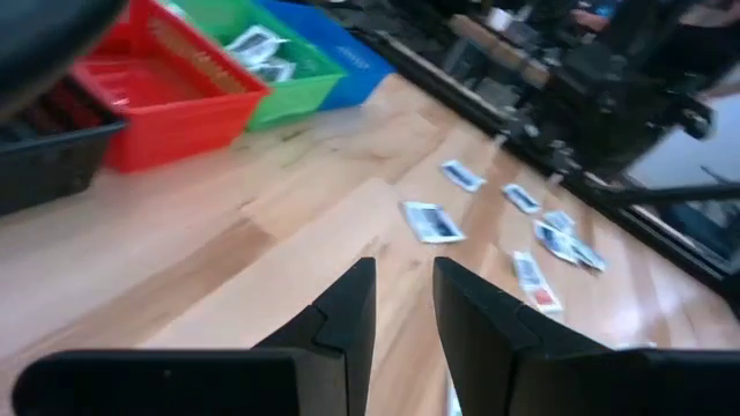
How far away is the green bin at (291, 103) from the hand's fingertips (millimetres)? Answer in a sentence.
The straight-line distance between the gripper tips and the green bin at (291, 103) is 264 mm.
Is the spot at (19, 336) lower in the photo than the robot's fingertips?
Yes.
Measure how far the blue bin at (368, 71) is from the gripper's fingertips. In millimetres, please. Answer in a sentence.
The gap from the gripper tips to the blue bin at (368, 71) is around 346 mm.
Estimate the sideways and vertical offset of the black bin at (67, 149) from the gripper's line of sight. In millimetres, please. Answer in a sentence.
You point straight at the black bin at (67, 149) after moving 151 mm left and 24 mm up.
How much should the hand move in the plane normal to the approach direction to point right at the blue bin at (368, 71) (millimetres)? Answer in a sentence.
In the tool frame, pointing the fingers straight at the blue bin at (368, 71) calls for a shift of 16 mm left and 60 mm up.
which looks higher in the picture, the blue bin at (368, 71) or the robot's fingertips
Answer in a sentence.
In the picture, the blue bin at (368, 71) appears higher than the robot's fingertips.
